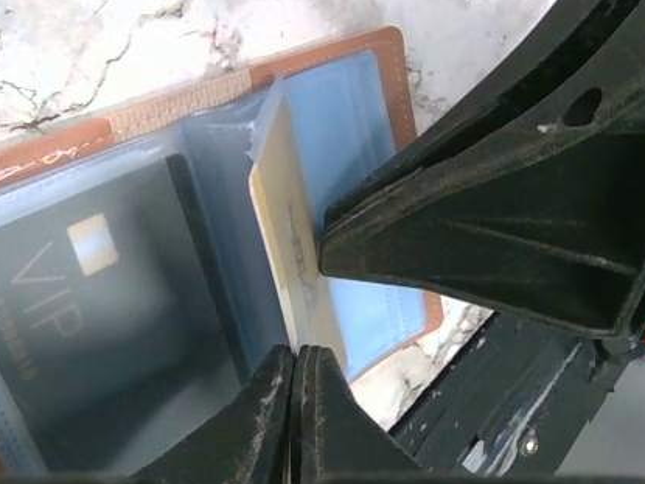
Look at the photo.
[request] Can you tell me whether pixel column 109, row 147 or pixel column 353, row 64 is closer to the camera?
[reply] Pixel column 109, row 147.
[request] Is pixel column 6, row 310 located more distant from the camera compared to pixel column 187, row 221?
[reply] No.
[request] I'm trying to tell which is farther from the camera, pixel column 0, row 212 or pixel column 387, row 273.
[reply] Pixel column 387, row 273.
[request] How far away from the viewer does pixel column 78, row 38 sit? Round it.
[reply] 14cm.
